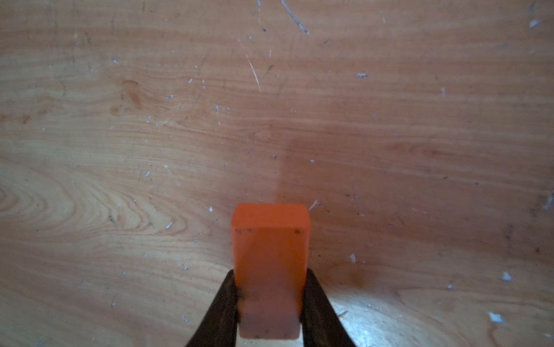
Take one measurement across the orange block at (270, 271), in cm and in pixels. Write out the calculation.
Real size ≈ 2.9 cm
Opposite edges: (234, 271), (306, 271)
Size in the image = 306 - 234 = 72 px
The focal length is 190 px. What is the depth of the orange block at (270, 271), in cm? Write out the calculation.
Depth = focal length * real size / size in the image = 190 * 2.9 / 72 = 7.7 cm
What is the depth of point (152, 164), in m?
0.14
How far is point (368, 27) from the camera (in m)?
0.10
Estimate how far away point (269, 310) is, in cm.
8.2
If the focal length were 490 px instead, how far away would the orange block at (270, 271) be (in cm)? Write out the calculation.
Depth = focal length * real size / size in the image = 490 * 2.9 / 72 = 19.7 cm
